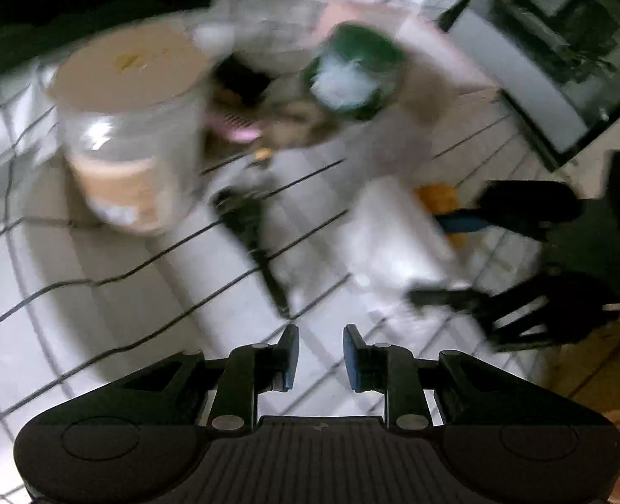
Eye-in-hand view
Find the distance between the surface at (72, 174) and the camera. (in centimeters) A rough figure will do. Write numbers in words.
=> fourteen centimetres
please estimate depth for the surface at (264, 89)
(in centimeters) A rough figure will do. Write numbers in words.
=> twenty-four centimetres
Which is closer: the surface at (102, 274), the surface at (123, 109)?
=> the surface at (123, 109)
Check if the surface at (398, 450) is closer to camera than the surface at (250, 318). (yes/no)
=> yes
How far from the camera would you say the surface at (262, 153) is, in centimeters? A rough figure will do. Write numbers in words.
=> twenty-two centimetres
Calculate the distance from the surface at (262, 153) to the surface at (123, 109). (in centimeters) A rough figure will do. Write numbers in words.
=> fourteen centimetres
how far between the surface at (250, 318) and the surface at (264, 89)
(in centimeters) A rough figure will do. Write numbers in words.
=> nineteen centimetres
